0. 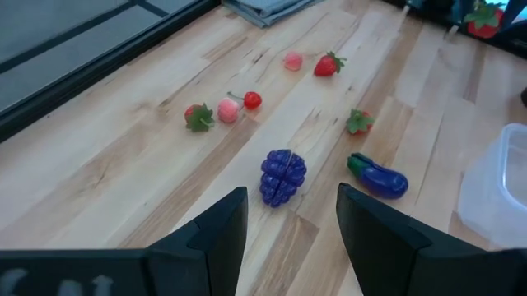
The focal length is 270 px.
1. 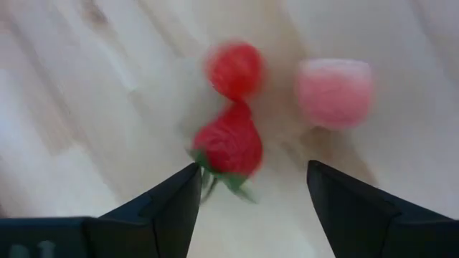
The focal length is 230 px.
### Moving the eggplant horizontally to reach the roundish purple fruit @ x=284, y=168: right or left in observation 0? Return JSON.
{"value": "left"}

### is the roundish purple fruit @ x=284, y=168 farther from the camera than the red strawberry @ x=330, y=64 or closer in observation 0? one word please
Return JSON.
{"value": "closer"}

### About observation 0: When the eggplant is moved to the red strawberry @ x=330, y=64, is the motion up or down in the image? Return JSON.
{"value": "up"}

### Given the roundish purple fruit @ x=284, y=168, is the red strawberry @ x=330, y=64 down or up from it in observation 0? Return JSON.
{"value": "up"}

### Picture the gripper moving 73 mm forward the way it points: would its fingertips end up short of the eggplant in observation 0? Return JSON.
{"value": true}

